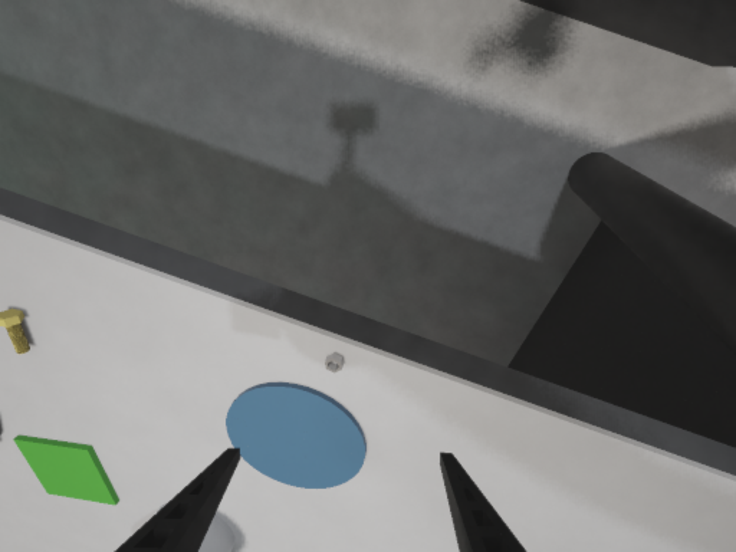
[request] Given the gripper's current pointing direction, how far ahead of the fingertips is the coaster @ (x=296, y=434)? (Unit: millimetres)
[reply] 115 mm
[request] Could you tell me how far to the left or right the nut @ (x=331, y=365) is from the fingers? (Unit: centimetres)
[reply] Left: 1.3 cm
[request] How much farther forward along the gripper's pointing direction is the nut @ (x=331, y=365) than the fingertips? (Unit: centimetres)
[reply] 9.3 cm
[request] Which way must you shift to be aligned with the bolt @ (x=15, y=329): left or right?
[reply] Left
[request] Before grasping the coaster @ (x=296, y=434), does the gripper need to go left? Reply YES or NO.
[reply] YES
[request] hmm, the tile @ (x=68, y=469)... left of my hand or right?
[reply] Left
